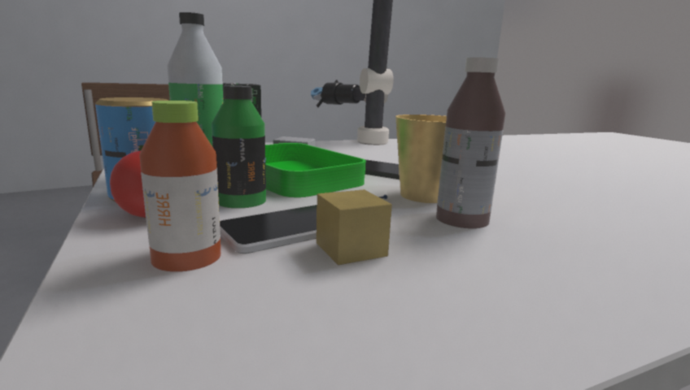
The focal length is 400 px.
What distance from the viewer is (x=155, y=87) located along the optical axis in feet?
6.21

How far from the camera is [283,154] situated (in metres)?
0.67

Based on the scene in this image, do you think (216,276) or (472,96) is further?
(472,96)

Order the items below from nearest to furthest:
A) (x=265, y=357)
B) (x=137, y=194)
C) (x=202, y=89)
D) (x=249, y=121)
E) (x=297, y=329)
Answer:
(x=265, y=357) → (x=297, y=329) → (x=137, y=194) → (x=249, y=121) → (x=202, y=89)

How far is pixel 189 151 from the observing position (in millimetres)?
279

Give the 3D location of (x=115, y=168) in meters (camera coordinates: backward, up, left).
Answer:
(-0.376, 0.025, 0.214)

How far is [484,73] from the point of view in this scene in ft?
1.24

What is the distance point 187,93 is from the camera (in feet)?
1.68

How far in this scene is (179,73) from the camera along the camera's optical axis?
50.5cm

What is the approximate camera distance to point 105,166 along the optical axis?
1.421 ft

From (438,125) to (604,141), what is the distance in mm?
877

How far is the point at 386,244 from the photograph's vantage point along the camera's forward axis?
13.03 inches

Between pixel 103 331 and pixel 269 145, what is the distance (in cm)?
44.9

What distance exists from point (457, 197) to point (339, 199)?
13.7 cm

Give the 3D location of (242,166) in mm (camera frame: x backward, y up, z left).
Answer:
(-428, 30, 108)

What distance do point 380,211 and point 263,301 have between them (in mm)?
114

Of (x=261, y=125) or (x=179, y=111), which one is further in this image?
(x=261, y=125)
